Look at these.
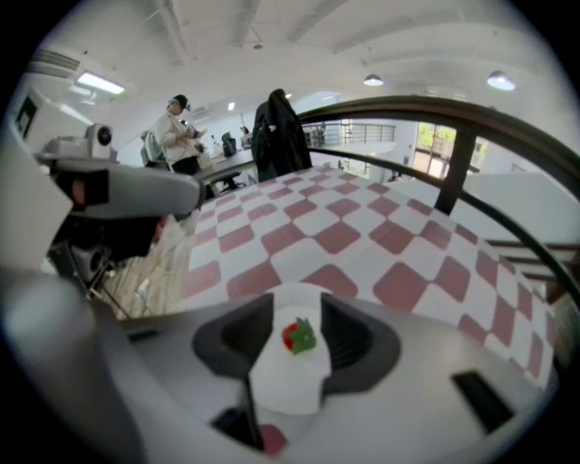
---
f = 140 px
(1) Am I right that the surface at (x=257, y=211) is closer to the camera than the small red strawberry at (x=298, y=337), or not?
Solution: no
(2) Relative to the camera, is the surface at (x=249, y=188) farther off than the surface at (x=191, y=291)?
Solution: yes
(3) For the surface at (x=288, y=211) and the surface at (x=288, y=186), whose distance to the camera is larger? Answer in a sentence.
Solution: Between the surface at (x=288, y=186) and the surface at (x=288, y=211), the one that lies farther from the camera is the surface at (x=288, y=186).
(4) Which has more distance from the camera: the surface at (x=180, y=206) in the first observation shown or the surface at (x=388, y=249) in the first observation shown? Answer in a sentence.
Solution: Checking the surface at (x=388, y=249) in the first observation shown against the surface at (x=180, y=206) in the first observation shown, the farther from the camera turns out to be the surface at (x=388, y=249) in the first observation shown.
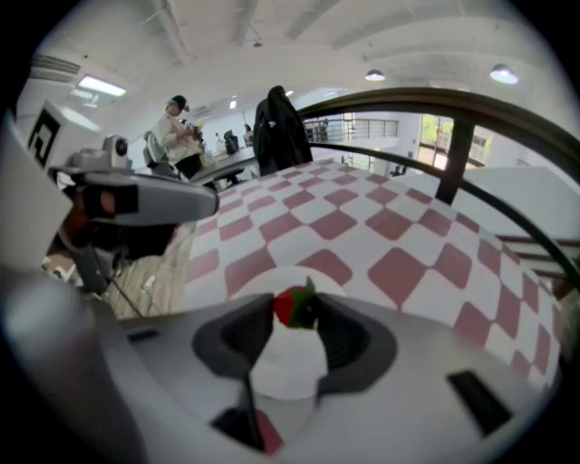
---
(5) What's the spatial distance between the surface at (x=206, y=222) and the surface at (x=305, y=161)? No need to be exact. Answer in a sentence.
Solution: distance from the surface at (x=206, y=222) to the surface at (x=305, y=161) is roughly 594 mm
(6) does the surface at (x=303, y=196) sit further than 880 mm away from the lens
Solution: no
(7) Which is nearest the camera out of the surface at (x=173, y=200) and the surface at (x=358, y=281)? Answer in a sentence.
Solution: Of the surface at (x=358, y=281) and the surface at (x=173, y=200), the one nearer the lens is the surface at (x=173, y=200).
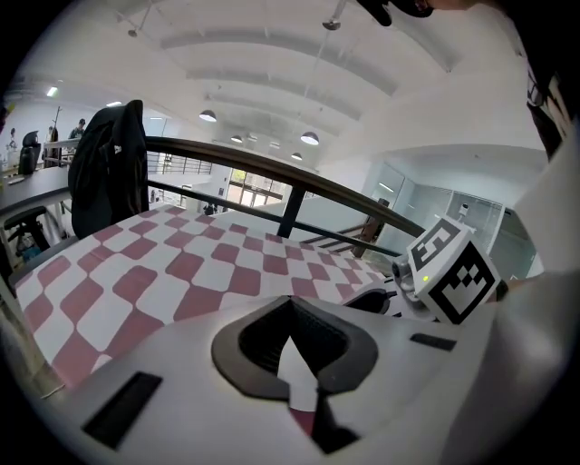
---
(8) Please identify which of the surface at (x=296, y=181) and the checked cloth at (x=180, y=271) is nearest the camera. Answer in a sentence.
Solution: In this photo, of the surface at (x=296, y=181) and the checked cloth at (x=180, y=271), the one closer to the camera is the checked cloth at (x=180, y=271).
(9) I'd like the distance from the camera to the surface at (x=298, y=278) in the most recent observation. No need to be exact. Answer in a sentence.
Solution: The distance from the camera to the surface at (x=298, y=278) in the most recent observation is 340 mm.
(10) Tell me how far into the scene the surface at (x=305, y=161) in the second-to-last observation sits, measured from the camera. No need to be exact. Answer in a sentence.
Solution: Seen from the camera, the surface at (x=305, y=161) in the second-to-last observation lies at a depth of 703 mm.
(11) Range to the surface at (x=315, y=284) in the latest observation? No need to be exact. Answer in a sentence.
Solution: The camera is separated from the surface at (x=315, y=284) in the latest observation by 337 mm.
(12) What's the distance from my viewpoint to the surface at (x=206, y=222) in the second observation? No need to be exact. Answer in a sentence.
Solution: Looking through the camera, the surface at (x=206, y=222) in the second observation is about 343 mm away.
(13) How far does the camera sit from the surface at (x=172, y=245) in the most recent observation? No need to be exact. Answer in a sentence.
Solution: The distance between the camera and the surface at (x=172, y=245) in the most recent observation comes out to 269 mm.
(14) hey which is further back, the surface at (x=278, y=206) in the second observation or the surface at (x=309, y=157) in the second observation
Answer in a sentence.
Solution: Of the pair the surface at (x=278, y=206) in the second observation and the surface at (x=309, y=157) in the second observation, the one farther out is the surface at (x=309, y=157) in the second observation.
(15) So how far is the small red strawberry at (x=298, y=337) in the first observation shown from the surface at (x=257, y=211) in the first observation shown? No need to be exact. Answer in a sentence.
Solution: The segment joining the small red strawberry at (x=298, y=337) in the first observation shown and the surface at (x=257, y=211) in the first observation shown has a length of 311 mm.
